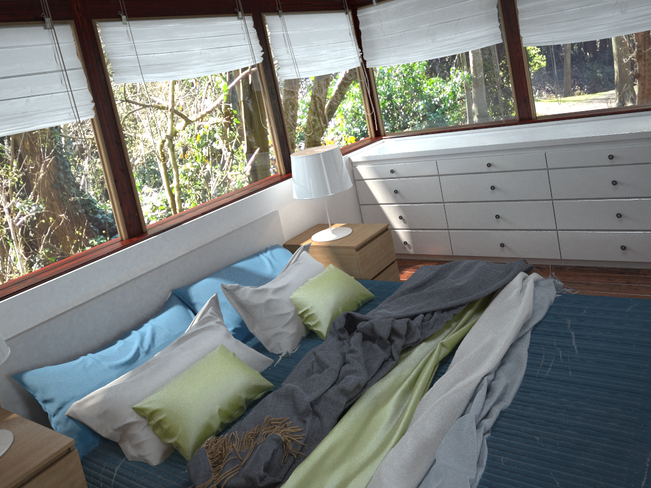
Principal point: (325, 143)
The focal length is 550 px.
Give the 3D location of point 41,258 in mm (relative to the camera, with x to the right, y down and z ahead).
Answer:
(-1352, 550, 2642)

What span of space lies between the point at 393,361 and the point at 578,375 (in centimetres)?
69

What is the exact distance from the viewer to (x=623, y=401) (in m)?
1.88

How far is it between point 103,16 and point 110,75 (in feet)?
1.05

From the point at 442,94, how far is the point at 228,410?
3.26m

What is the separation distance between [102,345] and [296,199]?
5.48 ft

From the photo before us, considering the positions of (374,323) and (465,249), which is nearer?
(374,323)

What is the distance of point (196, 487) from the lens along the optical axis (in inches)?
71.5

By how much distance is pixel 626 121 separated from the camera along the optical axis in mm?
3692

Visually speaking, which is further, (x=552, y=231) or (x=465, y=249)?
(x=465, y=249)

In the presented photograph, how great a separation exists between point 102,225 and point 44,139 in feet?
1.75

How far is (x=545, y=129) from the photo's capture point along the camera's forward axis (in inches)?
157

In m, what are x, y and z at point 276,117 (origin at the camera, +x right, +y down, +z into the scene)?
(-0.36, -0.19, 4.07)

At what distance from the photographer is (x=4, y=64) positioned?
256 cm

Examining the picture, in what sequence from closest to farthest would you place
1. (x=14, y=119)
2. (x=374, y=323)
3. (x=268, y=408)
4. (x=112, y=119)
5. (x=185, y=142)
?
(x=268, y=408)
(x=374, y=323)
(x=14, y=119)
(x=112, y=119)
(x=185, y=142)

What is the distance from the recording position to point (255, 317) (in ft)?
9.18

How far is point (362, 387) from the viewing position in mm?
2128

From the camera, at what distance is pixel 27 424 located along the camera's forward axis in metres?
2.08

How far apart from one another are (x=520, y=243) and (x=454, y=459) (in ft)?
7.83

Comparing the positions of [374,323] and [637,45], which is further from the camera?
[637,45]

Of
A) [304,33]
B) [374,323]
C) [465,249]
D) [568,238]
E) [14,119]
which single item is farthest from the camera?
[304,33]

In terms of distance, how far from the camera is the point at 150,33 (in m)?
3.22

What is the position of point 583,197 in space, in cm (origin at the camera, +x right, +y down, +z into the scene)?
(166, 35, 356)
